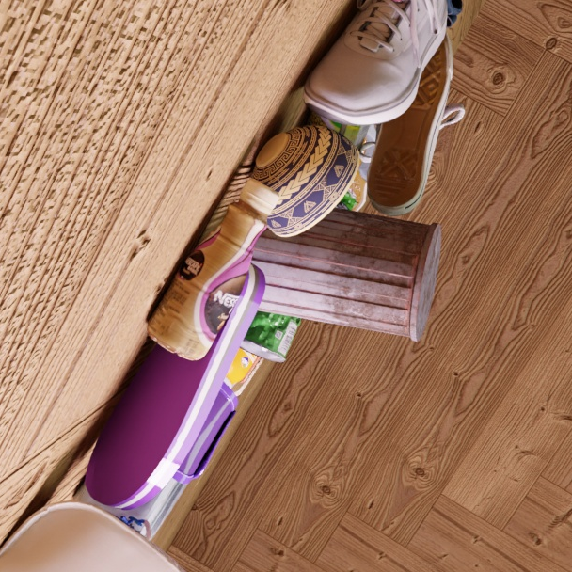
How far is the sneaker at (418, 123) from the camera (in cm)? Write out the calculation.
Opposite edges: (451, 45), (370, 204)
Physical span parallel to the image plane ~ 20.2 cm
Span in the image = sqrt((451 - 370)**2 + (204 - 45)**2) = 178 px
Focal length ~ 860 px
Depth = focal length * physical span / span in the image = 860 * 20.2 / 178 = 97.6 cm
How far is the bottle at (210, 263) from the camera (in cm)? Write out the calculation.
Opposite edges: (263, 184), (168, 352)
Physical span parallel to the image plane ~ 17.1 cm
Span in the image = sqrt((263 - 168)**2 + (352 - 184)**2) = 193 px
Depth = focal length * physical span / span in the image = 860 * 17.1 / 193 = 76.2 cm
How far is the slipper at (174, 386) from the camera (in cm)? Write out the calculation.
Opposite edges: (252, 265), (112, 507)
Physical span parallel to the image plane ~ 27.1 cm
Span in the image = sqrt((252 - 112)**2 + (507 - 265)**2) = 280 px
Depth = focal length * physical span / span in the image = 860 * 27.1 / 280 = 83.2 cm
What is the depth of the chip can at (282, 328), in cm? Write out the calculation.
Opposite edges: (353, 180), (261, 358)
Physical span parallel to the image plane ~ 23.6 cm
Span in the image = sqrt((353 - 261)**2 + (358 - 180)**2) = 200 px
Depth = focal length * physical span / span in the image = 860 * 23.6 / 200 = 101.5 cm
